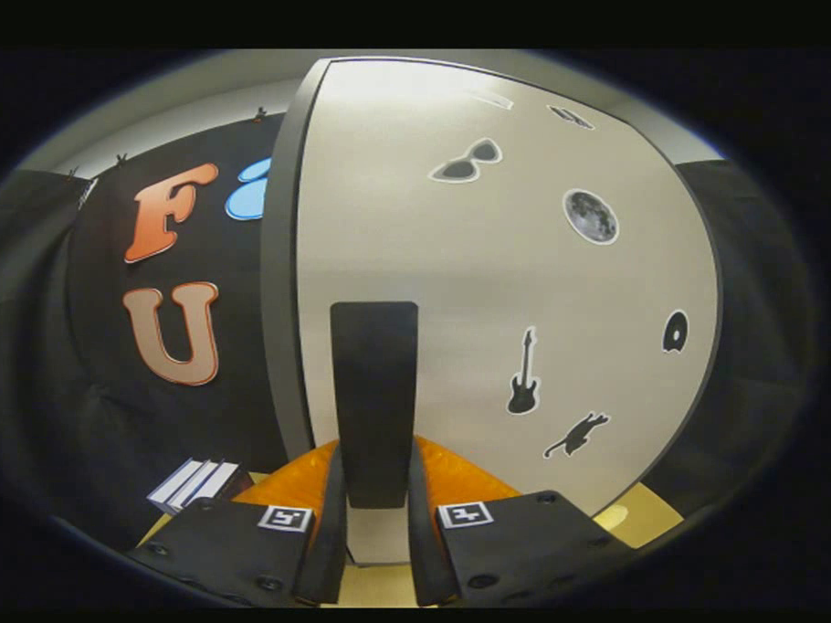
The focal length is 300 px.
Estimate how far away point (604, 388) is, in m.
0.16
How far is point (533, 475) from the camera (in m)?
0.19
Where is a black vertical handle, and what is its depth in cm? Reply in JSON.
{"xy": [373, 325], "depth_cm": 10.7}
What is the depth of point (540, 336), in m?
0.15
